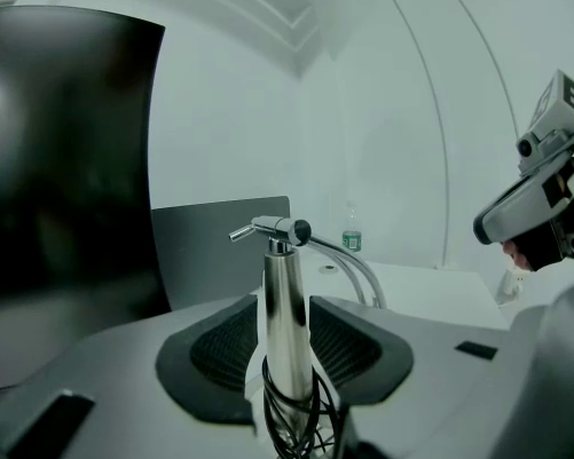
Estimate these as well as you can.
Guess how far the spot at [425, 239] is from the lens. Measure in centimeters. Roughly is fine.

About 55 cm

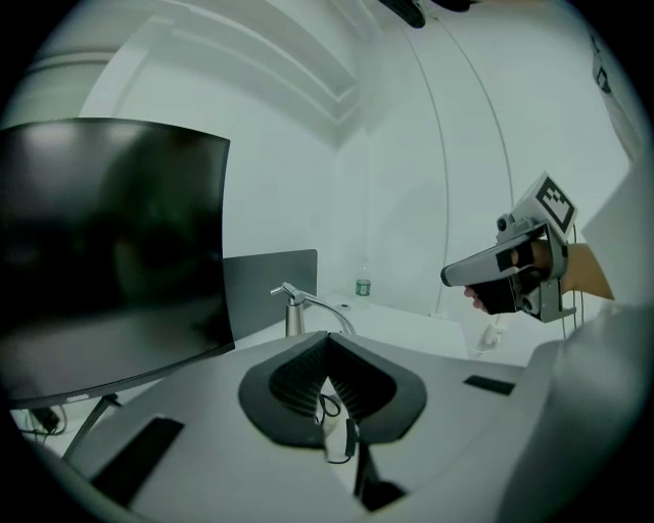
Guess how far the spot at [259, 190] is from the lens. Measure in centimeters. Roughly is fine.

About 43 cm

